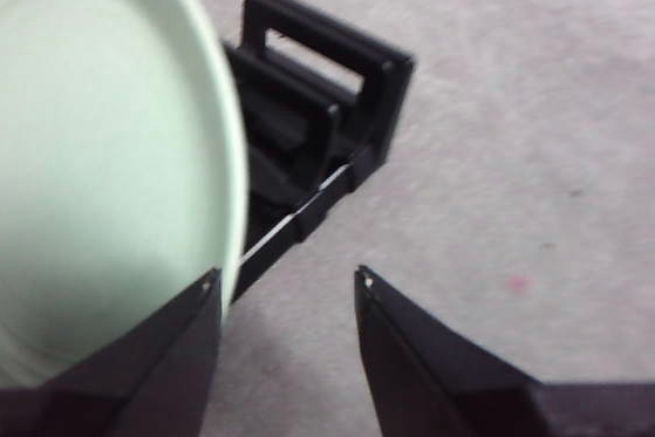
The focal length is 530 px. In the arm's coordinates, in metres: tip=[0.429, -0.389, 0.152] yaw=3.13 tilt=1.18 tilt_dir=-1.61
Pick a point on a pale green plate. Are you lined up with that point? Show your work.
Pale green plate: at (77, 158)
Spot straight below the gripper: below the image
Gap right in the image ≈ -0.076 m
Gap up in the image ≈ 0.068 m
Image right, in the arm's axes = (cos(yaw), sin(yaw)) = (cos(3.13), sin(3.13)) = (-1.000, 0.012)
Image up, in the arm's axes = (-sin(yaw), cos(yaw)) = (-0.012, -1.000)
Move = gap right × image right + gap up × image up = -0.076 × (-1.000, 0.012) + 0.068 × (-0.012, -1.000) = (0.075, -0.069) m
New position = tip + move = (0.429, -0.389) + (0.075, -0.069) = (0.504, -0.458) m
Distance to move = √(0.075² + (-0.069)²) = 0.102 m
Lined up (within 0.02 m)? 0.102 ≥ 0.02, so no
